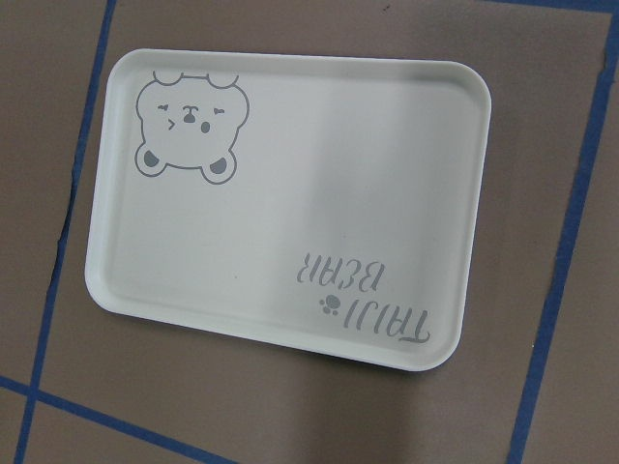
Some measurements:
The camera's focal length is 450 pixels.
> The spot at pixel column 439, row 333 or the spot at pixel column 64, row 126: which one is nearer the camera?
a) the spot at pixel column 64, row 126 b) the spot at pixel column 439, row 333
b
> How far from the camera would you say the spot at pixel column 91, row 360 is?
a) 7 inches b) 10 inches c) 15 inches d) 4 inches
c
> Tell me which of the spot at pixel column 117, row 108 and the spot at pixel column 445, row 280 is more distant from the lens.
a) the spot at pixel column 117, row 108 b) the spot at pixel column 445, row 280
a
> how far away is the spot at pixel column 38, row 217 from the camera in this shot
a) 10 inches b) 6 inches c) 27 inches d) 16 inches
d
